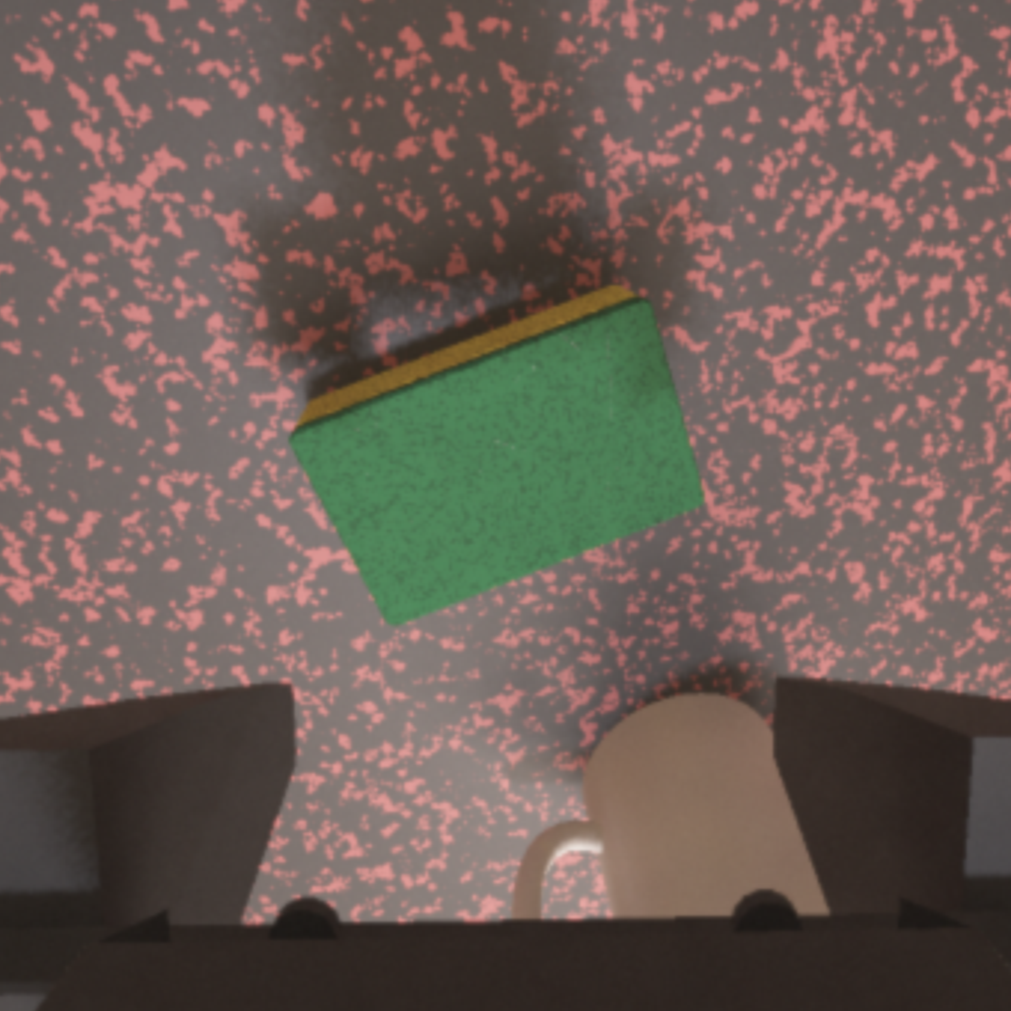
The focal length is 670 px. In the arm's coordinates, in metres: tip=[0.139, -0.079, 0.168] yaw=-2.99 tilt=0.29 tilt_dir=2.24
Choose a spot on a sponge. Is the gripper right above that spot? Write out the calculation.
Sponge: pixel (504, 453)
Spot straight below the gripper: (483, 467)
Error right in the image ≈ 0.006 m
Error up in the image ≈ 0.004 m
Image right, in the arm's axes = (cos(yaw), sin(yaw)) = (cos(-2.99), sin(-2.99)) = (-0.989, -0.151)
Image up, in the arm's axes = (-sin(yaw), cos(yaw)) = (0.151, -0.989)
Move = error right · image right + error up · image up = 0.006 · (-0.989, -0.151) + 0.004 · (0.151, -0.989) = (-0.005, -0.005) m
Target = tip + move = (0.139, -0.079) + (-0.005, -0.005) = (0.134, -0.084) m
Length of the move = √((-0.005)² + (-0.005)²) = 0.007 m
Lined up (within 0.02 m)? 0.007 < 0.02, so yes
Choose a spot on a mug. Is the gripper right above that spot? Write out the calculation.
Mug: pixel (682, 816)
Spot straight below the gripper: (483, 467)
Error right in the image ≈ 0.060 m
Error up in the image ≈ -0.122 m
Image right, in the arm's axes = (cos(yaw), sin(yaw)) = (cos(-2.99), sin(-2.99)) = (-0.989, -0.151)
Image up, in the arm's axes = (-sin(yaw), cos(yaw)) = (0.151, -0.989)
Move = error right · image right + error up · image up = 0.060 · (-0.989, -0.151) + (-0.122) · (0.151, -0.989) = (-0.078, 0.112) m
Target = tip + move = (0.139, -0.079) + (-0.078, 0.112) = (0.061, 0.033) m
Length of the move = √((-0.078)² + 0.112²) = 0.136 m
Lined up (within 0.02 m)? 0.136 ≥ 0.02, so no
